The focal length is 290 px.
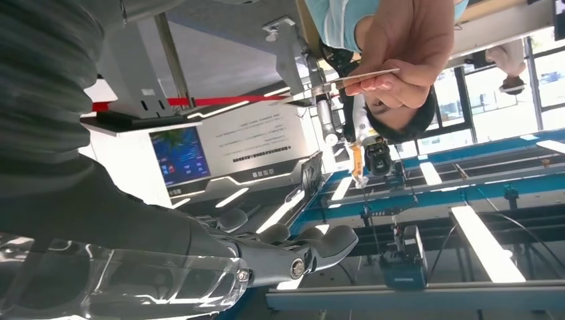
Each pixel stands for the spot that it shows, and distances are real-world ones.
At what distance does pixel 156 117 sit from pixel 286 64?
7.855ft

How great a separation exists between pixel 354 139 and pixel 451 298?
1.201 meters

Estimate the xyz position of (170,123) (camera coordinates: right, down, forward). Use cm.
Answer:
(-52.4, -19.0, 135.0)

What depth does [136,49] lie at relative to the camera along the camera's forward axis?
1.341 m

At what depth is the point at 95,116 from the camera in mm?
1286

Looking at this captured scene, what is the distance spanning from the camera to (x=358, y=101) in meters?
1.834

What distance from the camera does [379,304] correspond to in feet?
6.734

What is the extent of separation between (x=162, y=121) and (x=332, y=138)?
3.563 feet

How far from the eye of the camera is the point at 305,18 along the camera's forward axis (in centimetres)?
238.2

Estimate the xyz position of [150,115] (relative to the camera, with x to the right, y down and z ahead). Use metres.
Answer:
(-0.596, -0.221, 1.306)

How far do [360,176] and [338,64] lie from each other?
75.8 cm

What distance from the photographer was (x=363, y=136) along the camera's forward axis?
187.9 cm

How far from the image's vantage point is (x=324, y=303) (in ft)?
7.489

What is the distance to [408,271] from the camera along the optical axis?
1.824 metres

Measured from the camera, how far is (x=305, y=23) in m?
2.355

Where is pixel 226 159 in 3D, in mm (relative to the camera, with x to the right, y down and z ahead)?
(-1385, -109, 7205)

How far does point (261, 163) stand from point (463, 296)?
5.495 m
